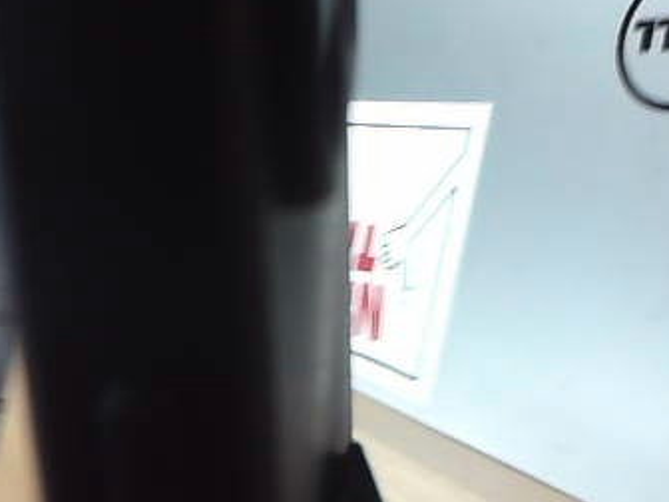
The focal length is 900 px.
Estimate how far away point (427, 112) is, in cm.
29.6
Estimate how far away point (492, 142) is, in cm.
26.6
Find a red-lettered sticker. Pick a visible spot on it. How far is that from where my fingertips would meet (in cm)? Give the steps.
Where the fingertips would meet: pixel (301, 485), depth: about 9.6 cm
Red-lettered sticker: pixel (407, 238), depth: about 28.7 cm
Ahead = object depth - fingertip depth = 28.7 - 9.6 = 19.1 cm
Right of the fingertips: about 1.6 cm
Down from the fingertips: about -0.4 cm
Straight-line distance = sqrt(ahead^2 + right^2 + down^2) = sqrt(19.1^2 + 1.6^2 + (-0.4)^2) = 19.2 cm
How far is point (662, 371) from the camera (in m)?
0.20
